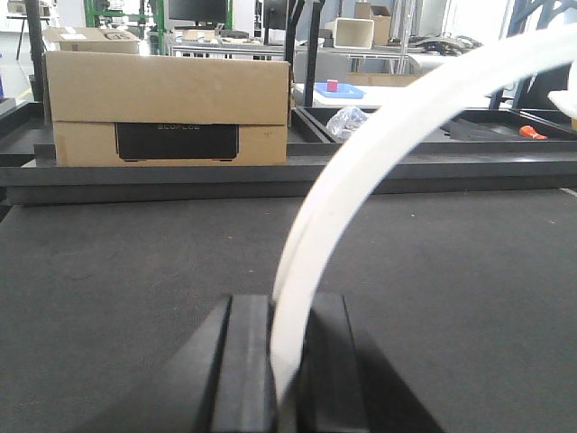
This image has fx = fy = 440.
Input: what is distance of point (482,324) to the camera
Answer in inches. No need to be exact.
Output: About 25 inches.
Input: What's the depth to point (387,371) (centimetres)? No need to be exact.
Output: About 8 centimetres.
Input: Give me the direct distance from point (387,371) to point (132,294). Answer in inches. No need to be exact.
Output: About 24 inches.
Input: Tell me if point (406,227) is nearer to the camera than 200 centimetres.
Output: Yes.
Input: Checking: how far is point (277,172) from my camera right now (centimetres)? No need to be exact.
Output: About 94 centimetres.
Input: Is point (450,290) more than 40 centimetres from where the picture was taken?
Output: Yes.
